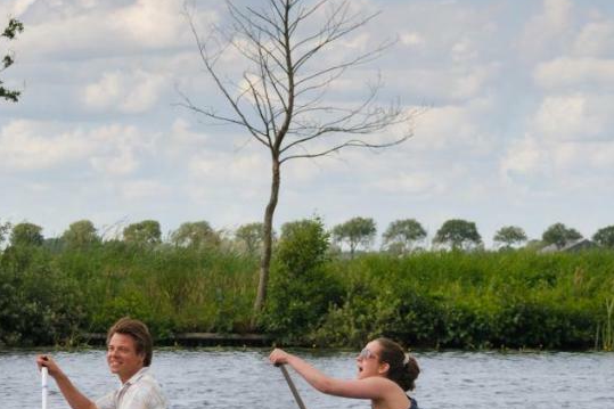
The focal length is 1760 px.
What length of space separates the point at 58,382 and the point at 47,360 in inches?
26.0

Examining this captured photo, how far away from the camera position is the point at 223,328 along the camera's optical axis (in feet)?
125

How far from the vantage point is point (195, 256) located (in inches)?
1605

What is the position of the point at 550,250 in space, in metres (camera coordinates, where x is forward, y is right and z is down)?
(44.11, 5.96, 1.12)

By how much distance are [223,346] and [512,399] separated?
35.9 ft

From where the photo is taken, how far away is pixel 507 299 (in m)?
38.8

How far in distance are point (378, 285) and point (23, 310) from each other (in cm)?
762

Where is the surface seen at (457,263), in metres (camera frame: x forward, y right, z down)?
(41.08, 3.44, 1.36)

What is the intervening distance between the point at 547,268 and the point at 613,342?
11.6 feet

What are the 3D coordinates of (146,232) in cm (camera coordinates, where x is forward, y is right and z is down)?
(4229, -385, 68)

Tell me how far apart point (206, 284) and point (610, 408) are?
14.7 meters

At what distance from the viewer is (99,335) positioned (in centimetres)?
3801

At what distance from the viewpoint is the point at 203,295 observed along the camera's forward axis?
39.3 metres

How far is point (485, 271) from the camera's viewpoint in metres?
40.8

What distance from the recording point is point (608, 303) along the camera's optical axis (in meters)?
39.6

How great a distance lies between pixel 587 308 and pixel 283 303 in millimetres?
6855

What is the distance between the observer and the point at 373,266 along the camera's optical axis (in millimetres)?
40147

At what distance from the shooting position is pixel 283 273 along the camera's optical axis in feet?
123
